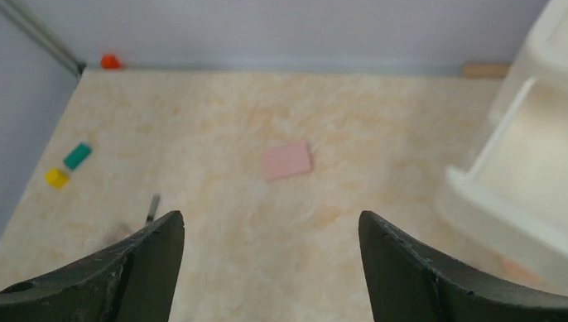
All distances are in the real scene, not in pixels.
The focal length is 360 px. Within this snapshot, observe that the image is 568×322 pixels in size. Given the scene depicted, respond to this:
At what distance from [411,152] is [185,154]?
1.194ft

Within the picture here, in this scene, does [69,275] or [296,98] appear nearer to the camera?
[69,275]

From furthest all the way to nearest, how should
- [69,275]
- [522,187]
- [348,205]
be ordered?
[348,205] → [522,187] → [69,275]

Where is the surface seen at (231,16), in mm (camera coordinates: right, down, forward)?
(-87, -238, 591)

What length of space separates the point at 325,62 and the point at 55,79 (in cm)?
58.2

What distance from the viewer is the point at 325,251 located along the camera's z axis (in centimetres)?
48.8

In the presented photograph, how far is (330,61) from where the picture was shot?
63.3cm

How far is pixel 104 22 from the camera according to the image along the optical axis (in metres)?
0.665

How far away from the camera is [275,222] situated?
0.521m

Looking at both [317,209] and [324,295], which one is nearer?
[324,295]

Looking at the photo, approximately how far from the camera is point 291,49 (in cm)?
63.3

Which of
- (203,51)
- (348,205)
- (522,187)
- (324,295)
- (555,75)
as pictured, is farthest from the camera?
(203,51)

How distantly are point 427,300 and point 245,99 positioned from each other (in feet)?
1.892

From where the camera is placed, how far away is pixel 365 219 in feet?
0.458

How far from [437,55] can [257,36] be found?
29.8cm

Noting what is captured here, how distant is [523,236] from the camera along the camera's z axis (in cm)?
25.0

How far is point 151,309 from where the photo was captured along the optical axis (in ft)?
0.348

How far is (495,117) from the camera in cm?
35.5

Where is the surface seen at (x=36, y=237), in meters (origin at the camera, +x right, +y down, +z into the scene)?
(-0.425, 0.131, 0.603)

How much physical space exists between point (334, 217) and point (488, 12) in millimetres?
351

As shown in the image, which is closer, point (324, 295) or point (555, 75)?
point (555, 75)

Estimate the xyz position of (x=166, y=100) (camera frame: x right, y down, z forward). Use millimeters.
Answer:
(-222, -113, 672)

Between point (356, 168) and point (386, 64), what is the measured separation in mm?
203
